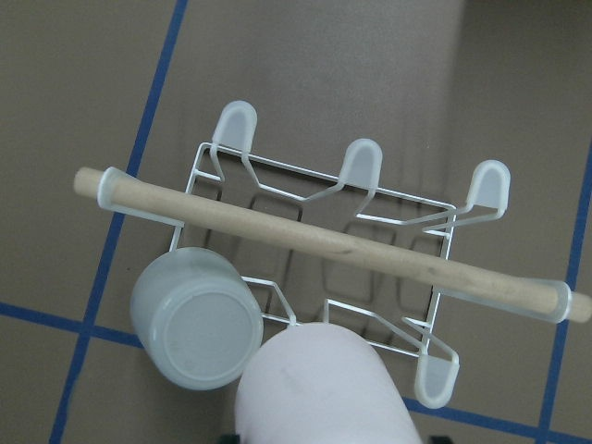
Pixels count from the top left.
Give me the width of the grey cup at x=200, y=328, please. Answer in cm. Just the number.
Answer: 6
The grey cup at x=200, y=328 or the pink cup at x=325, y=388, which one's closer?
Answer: pink cup
